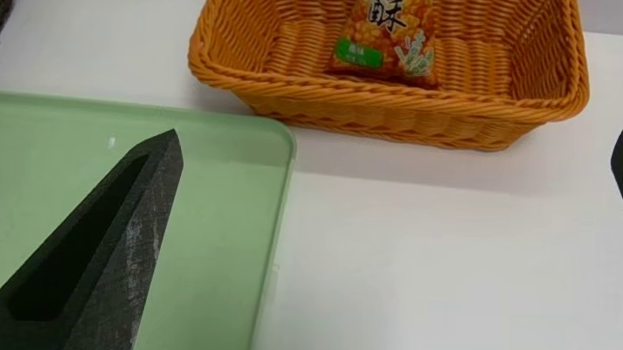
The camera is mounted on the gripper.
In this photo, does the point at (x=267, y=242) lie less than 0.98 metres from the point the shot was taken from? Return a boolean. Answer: True
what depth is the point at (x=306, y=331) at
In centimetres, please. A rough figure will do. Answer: About 39 centimetres.
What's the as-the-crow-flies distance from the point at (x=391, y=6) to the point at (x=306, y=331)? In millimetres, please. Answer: Estimated: 255 millimetres.
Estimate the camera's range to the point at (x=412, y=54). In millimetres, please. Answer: Approximately 466 millimetres.
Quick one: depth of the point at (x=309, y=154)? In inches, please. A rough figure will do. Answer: Estimated at 19 inches.
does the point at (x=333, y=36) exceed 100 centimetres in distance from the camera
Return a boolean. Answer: False
